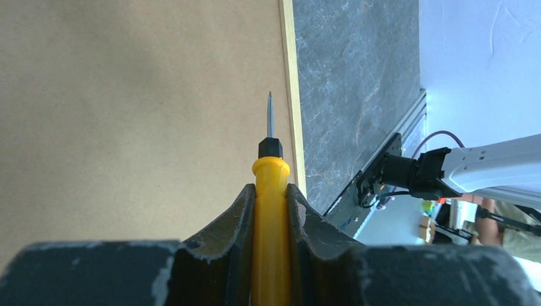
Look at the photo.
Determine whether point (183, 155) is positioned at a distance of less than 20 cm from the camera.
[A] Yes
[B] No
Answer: [B]
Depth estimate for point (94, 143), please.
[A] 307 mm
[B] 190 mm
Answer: [B]
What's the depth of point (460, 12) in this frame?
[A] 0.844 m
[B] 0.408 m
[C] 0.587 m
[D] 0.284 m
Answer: [C]
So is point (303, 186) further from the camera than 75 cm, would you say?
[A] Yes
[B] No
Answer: [B]
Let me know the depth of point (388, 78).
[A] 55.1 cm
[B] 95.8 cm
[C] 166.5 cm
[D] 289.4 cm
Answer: [A]
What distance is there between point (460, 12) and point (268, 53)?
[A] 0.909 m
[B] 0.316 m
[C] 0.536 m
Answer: [C]
